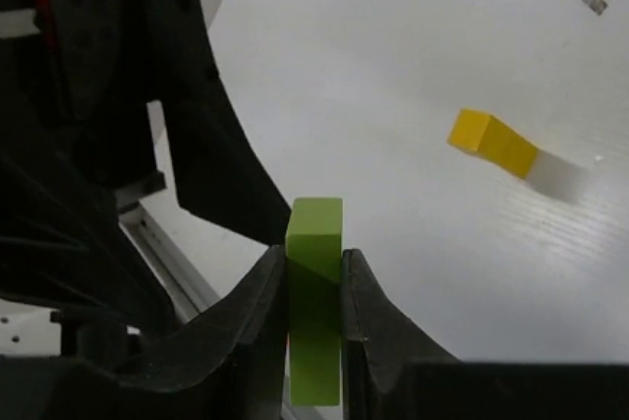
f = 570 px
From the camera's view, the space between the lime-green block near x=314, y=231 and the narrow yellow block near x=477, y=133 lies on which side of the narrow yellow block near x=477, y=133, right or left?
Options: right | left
left
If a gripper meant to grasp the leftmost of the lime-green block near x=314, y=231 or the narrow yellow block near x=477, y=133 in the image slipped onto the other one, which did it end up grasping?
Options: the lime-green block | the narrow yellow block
the narrow yellow block
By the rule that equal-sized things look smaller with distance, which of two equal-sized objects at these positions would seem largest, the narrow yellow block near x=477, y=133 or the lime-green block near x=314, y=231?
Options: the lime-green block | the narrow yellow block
the lime-green block
